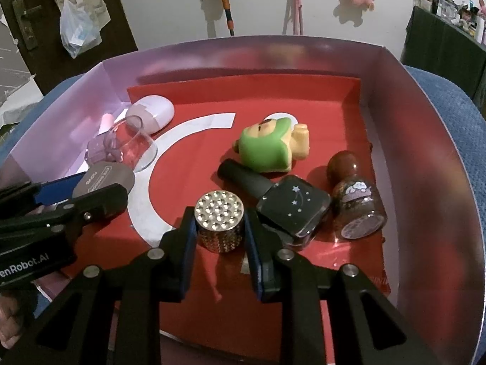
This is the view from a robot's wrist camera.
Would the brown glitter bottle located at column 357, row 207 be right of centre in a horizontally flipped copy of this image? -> no
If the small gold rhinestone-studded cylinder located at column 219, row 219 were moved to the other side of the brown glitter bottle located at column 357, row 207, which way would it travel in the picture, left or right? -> right
